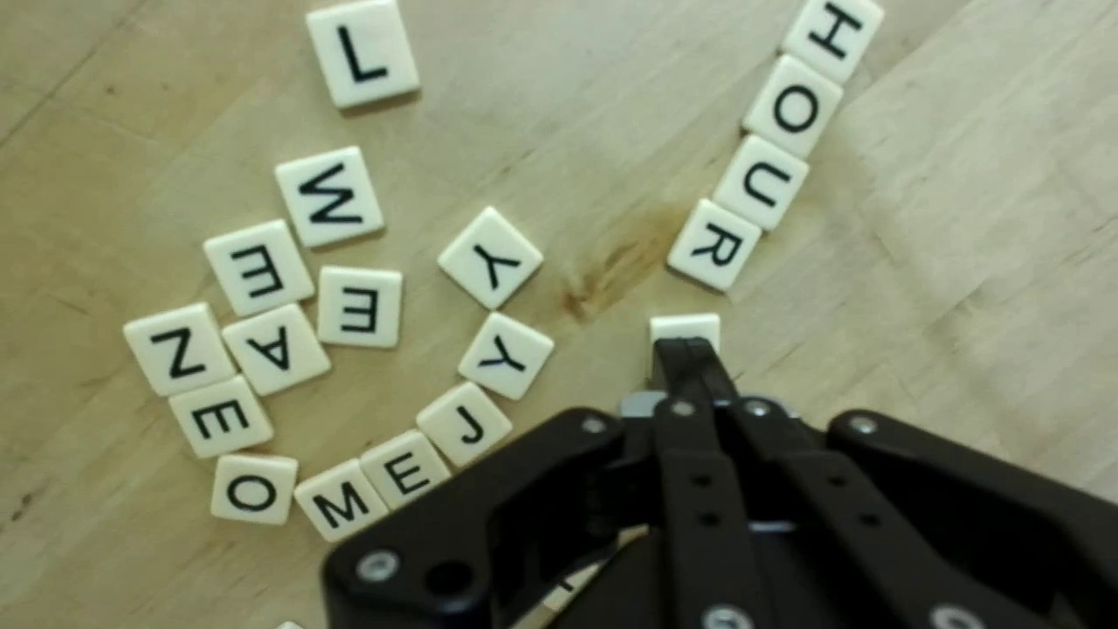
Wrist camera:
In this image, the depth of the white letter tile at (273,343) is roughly 0.15 metres.
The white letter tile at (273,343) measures 0.02 metres across.
